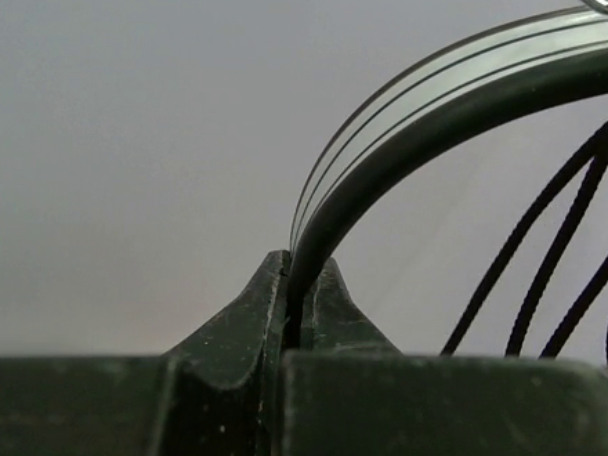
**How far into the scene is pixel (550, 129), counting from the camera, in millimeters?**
764 millimeters

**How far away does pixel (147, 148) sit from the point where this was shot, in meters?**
0.574 meters

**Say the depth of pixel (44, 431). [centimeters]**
3.2 centimeters

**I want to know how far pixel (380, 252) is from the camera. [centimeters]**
84.9 centimeters

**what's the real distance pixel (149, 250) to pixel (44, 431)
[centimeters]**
65.5 centimeters

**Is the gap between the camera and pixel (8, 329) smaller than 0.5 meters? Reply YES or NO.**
NO

